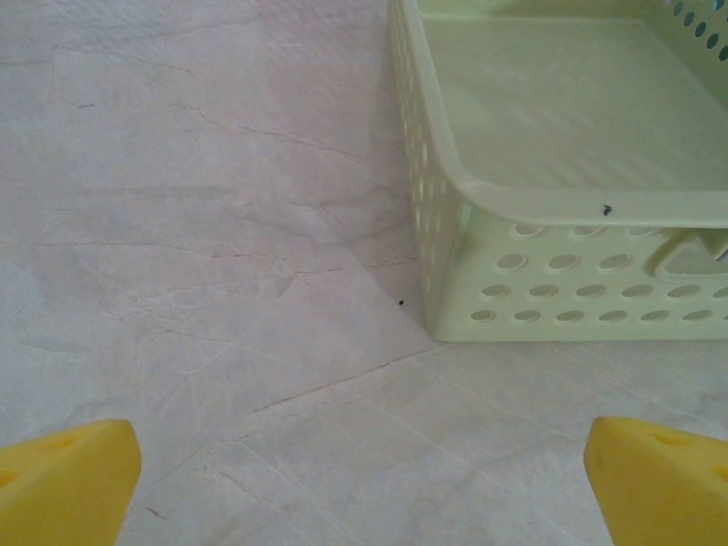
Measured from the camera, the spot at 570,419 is 15.1 centimeters away.
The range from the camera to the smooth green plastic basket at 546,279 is 12.5 centimeters.
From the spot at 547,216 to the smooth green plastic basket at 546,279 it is 3.5 centimeters.
